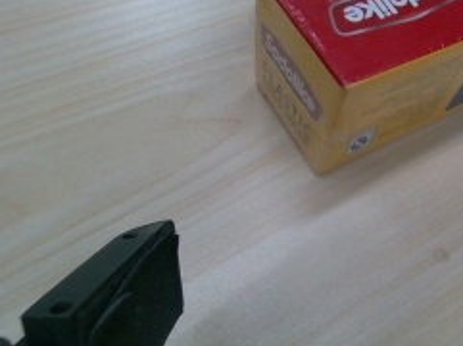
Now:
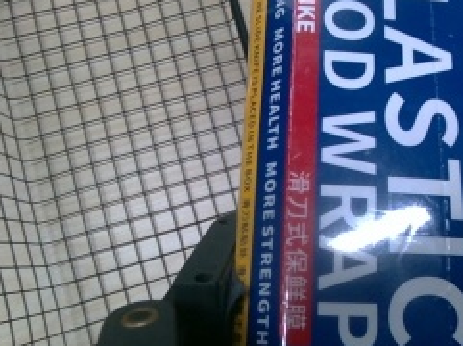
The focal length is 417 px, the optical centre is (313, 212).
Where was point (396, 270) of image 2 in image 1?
moved
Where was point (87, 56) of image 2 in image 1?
out of view
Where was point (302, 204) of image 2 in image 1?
moved
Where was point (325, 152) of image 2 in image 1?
moved
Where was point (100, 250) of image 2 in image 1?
out of view
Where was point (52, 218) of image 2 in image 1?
out of view
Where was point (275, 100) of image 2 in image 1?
moved
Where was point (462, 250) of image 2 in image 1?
moved
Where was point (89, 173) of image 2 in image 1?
out of view
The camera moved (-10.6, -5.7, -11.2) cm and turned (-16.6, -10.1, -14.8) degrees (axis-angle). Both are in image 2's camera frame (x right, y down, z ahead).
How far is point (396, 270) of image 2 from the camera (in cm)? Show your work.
Same point in image 1: it moved, so can't triangulate
Depth by eye ≈ 7.4 cm
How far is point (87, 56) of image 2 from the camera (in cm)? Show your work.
Same point in image 1: out of view, so can't triangulate
Depth by eye ≈ 25.7 cm
